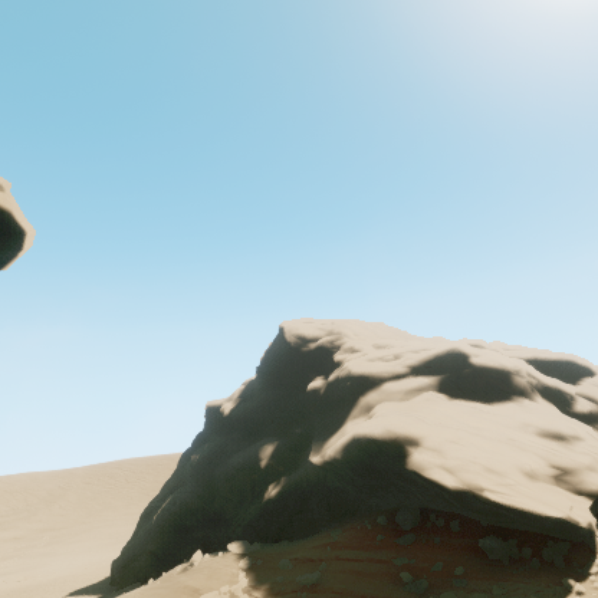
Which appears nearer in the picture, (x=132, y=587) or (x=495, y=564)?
(x=495, y=564)

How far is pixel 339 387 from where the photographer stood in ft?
124

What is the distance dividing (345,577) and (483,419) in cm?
1173

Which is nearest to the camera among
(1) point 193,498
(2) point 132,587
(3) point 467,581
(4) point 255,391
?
(3) point 467,581

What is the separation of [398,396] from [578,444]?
10.9 meters

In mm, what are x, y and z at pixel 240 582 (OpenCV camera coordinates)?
(-3199, 15295, 26622)

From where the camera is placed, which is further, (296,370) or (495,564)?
(296,370)

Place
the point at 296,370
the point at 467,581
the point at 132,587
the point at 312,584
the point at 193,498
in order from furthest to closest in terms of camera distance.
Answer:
1. the point at 296,370
2. the point at 193,498
3. the point at 132,587
4. the point at 312,584
5. the point at 467,581

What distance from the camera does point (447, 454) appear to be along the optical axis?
975 inches

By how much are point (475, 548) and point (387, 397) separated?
12.1m

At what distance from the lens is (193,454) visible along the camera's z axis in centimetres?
4641

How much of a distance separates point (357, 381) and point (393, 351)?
511 cm

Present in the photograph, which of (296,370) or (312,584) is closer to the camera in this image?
(312,584)

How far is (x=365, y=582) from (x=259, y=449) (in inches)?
662

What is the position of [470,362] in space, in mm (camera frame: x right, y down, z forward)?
(12168, 4400, 33542)

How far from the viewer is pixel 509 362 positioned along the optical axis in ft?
108

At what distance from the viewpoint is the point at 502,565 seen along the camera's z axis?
21048 mm

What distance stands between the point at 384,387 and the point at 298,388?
10575mm

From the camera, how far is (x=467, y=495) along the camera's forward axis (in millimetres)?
22514

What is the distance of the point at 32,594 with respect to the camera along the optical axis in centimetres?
4412

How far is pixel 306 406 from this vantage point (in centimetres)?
4046

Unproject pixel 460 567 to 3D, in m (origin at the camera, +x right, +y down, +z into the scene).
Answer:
(7.00, 11.52, 21.40)

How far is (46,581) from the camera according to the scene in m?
50.8
